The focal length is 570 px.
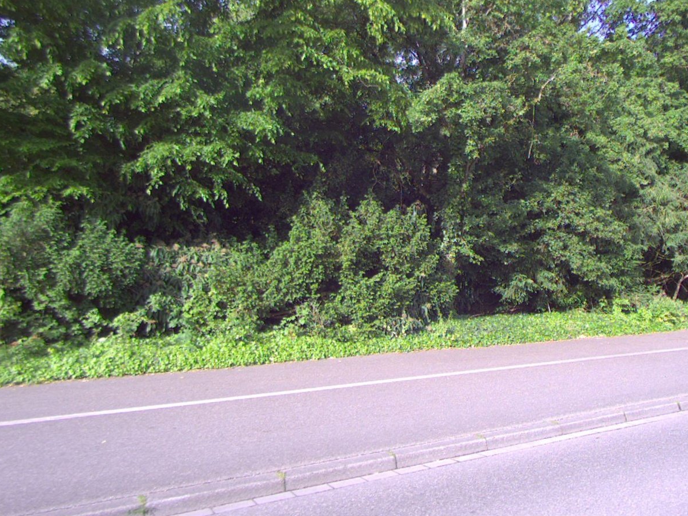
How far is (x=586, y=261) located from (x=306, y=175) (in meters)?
6.92

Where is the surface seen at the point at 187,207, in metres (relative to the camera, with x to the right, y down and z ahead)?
(-3.00, -0.94, 11.21)

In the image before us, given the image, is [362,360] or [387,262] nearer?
[362,360]

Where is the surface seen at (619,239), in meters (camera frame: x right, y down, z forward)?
(7.03, -0.46, 14.09)

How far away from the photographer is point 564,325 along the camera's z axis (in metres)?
12.3

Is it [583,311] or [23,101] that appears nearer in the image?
[23,101]

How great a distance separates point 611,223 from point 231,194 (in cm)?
891

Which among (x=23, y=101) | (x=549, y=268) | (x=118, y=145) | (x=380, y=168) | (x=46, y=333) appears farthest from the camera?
(x=549, y=268)

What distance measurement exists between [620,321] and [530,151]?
4.34m

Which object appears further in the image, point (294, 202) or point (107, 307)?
point (294, 202)

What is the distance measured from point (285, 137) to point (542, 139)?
5.84 meters

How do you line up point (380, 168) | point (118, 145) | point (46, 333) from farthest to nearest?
point (380, 168) > point (118, 145) > point (46, 333)

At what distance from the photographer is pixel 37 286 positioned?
27.7 feet

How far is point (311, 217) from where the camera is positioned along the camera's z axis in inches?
406

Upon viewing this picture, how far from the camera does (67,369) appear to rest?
778 centimetres

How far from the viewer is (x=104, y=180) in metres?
10.5

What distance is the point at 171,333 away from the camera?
10.1 m

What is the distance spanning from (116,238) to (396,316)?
546cm

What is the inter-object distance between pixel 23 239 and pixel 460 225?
8.54m

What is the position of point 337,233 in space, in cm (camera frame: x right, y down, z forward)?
(-11, -44, 1064)

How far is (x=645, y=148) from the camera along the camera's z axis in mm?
16238

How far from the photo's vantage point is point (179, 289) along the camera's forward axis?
9.71 m

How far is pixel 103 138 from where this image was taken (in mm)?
9690
